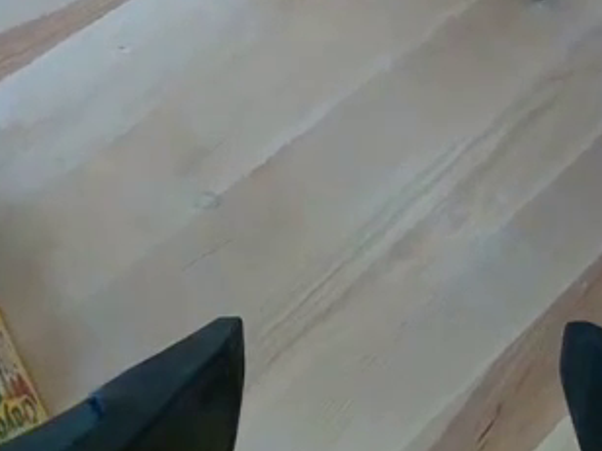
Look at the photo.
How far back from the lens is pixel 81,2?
Approximately 0.276 m.
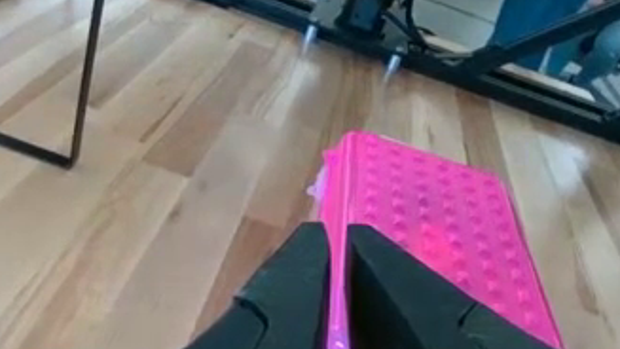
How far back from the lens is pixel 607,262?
Approximately 0.527 m.
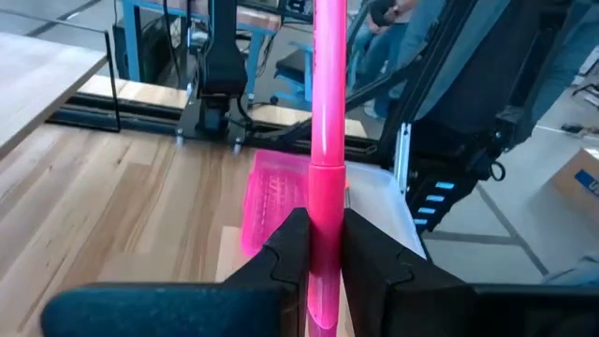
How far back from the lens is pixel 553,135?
Approximately 3.580 m.
